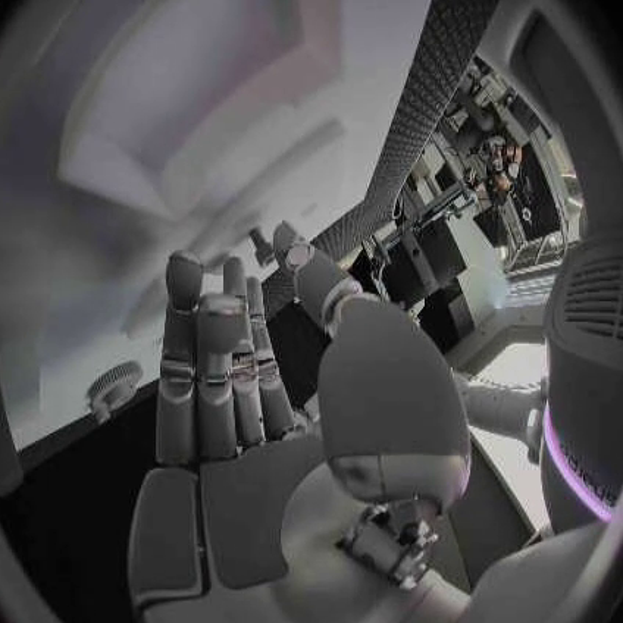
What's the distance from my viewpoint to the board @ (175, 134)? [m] 0.043
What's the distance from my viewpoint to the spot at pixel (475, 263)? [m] 2.700
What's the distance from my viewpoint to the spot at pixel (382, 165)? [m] 0.190
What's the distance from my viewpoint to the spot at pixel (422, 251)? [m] 1.053
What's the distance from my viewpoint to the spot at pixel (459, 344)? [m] 3.057
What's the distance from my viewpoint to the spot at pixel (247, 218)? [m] 0.110
